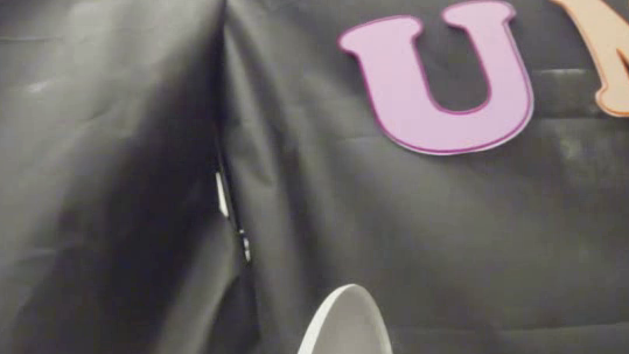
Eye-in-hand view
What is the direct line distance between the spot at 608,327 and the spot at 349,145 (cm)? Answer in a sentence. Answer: A string stretched from the spot at 608,327 to the spot at 349,145 would measure 51.9 cm.
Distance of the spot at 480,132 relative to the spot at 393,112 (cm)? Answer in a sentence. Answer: Taking depth into account, the spot at 393,112 and the spot at 480,132 are 13.8 cm apart.
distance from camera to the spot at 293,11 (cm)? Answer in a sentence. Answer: The estimated depth of the spot at 293,11 from the camera is 71.9 cm.
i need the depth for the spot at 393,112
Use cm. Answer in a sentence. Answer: The estimated depth of the spot at 393,112 from the camera is 58.3 cm.
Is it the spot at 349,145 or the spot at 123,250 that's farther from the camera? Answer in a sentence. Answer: Of the two, the spot at 349,145 and the spot at 123,250, the farther is the spot at 349,145.
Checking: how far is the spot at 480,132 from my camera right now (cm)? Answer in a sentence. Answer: From the viewpoint of this photo, the spot at 480,132 is 52.5 cm away.
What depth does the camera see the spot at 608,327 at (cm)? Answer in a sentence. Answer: From the viewpoint of this photo, the spot at 608,327 is 38.4 cm away.
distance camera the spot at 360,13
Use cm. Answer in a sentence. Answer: In this image, the depth of the spot at 360,13 is roughly 65.6 cm.
